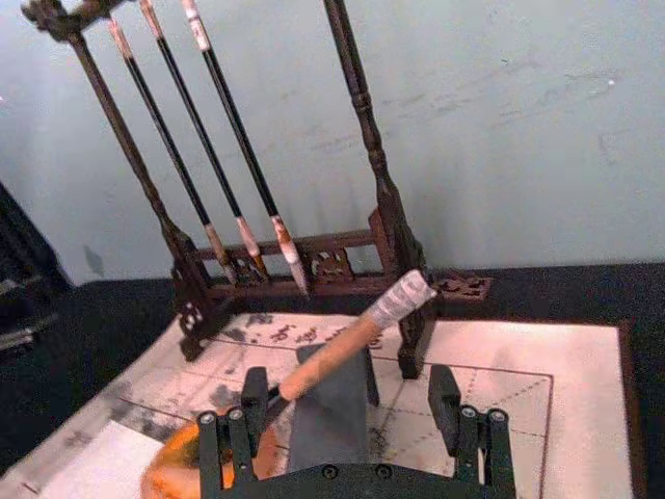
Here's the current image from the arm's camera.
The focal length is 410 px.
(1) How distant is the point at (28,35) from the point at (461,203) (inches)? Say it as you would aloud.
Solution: twenty-five inches
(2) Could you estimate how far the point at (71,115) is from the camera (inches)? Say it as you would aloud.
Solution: twenty-five inches
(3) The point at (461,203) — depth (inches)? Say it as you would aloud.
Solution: sixteen inches
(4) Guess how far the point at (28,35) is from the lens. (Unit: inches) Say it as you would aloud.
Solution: twenty-three inches
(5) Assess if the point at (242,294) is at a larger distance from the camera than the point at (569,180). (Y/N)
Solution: Y
